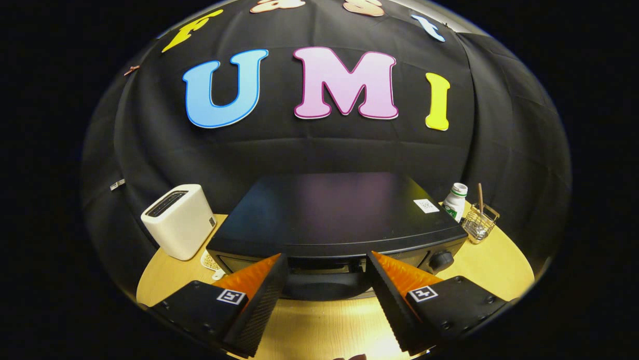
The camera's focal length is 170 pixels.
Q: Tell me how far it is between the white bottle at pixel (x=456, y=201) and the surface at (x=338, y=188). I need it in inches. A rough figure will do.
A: 10 in
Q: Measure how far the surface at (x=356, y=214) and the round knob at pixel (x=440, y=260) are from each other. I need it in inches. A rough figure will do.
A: 5 in
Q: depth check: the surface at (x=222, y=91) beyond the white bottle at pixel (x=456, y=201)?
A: yes
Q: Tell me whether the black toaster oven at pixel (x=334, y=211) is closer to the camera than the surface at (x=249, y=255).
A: no
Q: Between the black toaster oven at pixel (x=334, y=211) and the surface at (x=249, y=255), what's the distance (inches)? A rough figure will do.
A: 5 in
